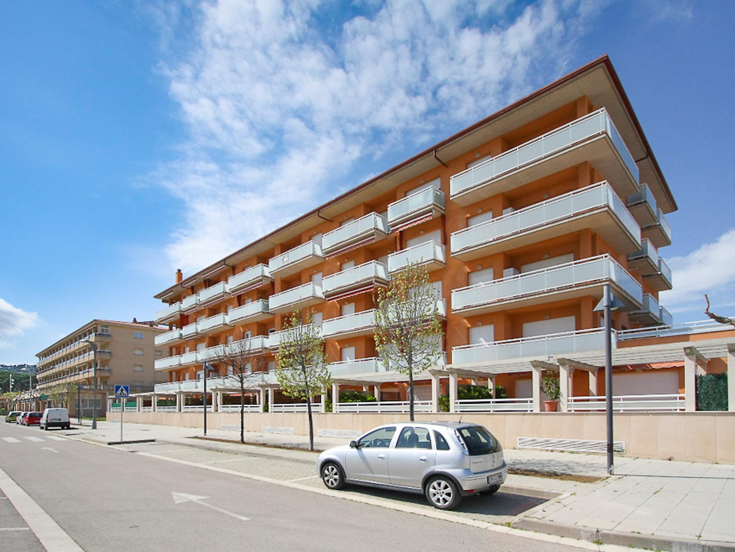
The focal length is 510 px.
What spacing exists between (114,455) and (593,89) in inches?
913

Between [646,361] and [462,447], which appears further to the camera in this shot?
[646,361]

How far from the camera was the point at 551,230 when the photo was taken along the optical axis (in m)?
20.9

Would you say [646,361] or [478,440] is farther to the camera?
[646,361]

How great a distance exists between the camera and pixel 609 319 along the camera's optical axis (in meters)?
11.8

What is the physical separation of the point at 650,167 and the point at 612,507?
22.3 m

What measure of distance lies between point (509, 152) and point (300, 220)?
1642 cm

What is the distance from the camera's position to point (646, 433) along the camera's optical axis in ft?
45.9

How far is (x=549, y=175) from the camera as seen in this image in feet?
72.1

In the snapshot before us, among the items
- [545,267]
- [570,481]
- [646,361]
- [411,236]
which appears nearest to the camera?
[570,481]

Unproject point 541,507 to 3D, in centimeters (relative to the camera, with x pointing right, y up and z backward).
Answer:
(286, -379, -838)

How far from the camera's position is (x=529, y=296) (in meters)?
21.0

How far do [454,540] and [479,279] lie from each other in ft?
59.5

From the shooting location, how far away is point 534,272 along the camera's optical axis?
69.2 ft

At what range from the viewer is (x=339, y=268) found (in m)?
32.5

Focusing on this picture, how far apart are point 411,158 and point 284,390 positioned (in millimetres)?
13696

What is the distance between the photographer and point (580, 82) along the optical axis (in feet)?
65.5

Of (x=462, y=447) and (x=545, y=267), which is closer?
(x=462, y=447)

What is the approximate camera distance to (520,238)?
21797 millimetres

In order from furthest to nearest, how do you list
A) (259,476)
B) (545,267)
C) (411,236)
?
(411,236) > (545,267) > (259,476)

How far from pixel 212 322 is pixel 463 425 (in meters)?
38.0

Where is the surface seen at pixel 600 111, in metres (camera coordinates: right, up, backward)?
(8.85, 6.22, -19.39)

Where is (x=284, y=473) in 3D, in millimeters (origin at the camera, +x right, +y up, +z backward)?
(-2155, -5138, -13312)
